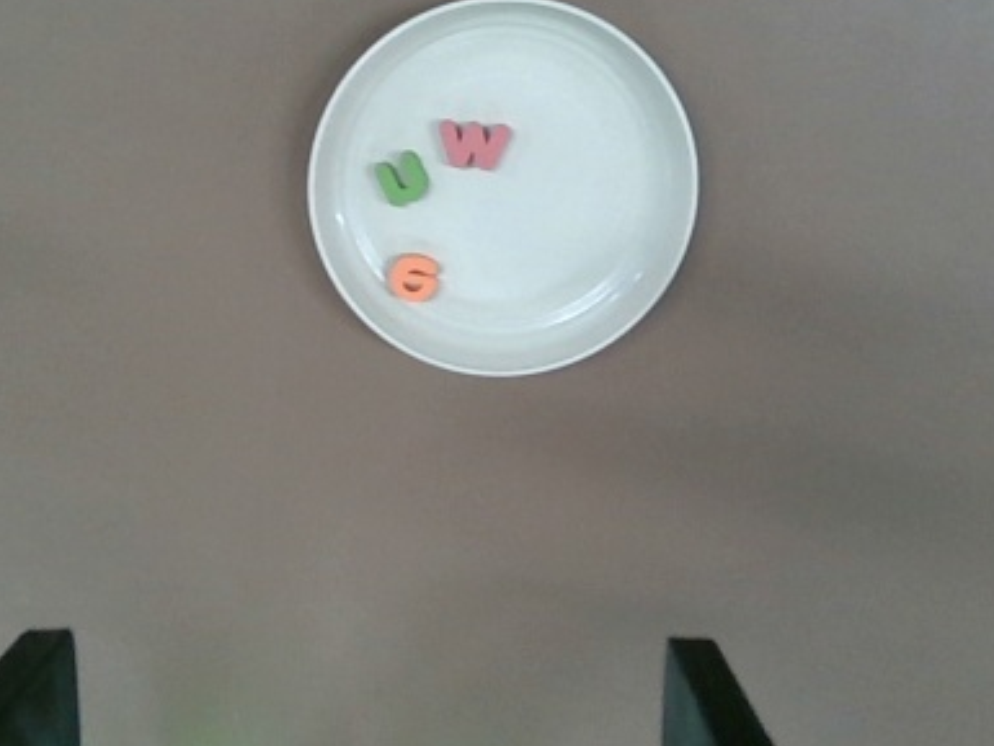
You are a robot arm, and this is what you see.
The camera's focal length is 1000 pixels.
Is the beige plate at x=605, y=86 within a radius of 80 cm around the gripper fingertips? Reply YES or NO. YES.
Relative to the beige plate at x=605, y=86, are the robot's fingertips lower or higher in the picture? Lower.
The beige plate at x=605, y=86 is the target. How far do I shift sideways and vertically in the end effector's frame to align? Right: 9.5 cm; up: 12.5 cm.
